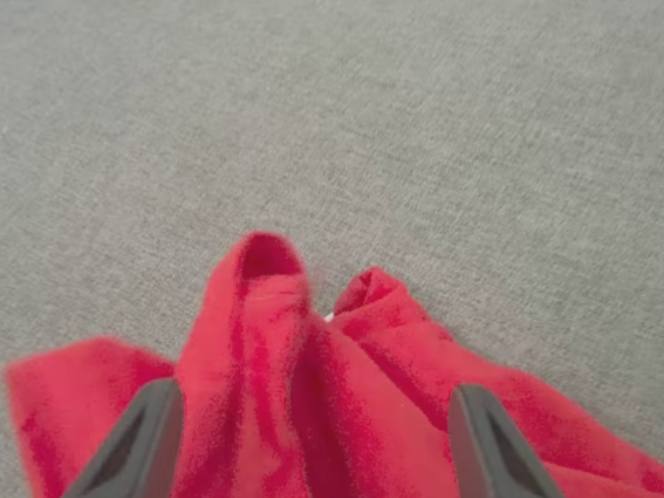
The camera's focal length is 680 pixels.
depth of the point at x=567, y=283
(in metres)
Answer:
Approximately 0.195 metres.
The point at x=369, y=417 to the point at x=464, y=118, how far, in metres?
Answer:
Approximately 0.119 metres.
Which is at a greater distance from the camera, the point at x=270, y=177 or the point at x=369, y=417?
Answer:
The point at x=270, y=177.
